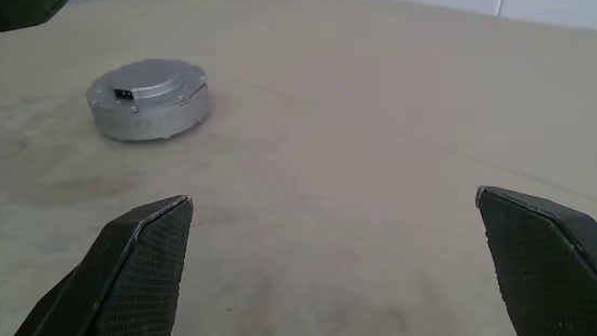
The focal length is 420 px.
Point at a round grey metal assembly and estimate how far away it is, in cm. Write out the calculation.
Pixel: (145, 100)
Edges: (89, 106), (207, 93)
Size in the image = sqrt((207 - 89)^2 + (106 - 93)^2) = 119 px
Actual size ≈ 8.5 cm
Distance = focal length * actual size / size in the image = 420 * 8.5 / 119 = 30.0 cm
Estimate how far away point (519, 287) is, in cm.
8.3
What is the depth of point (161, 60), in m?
0.345
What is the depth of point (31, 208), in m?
0.260
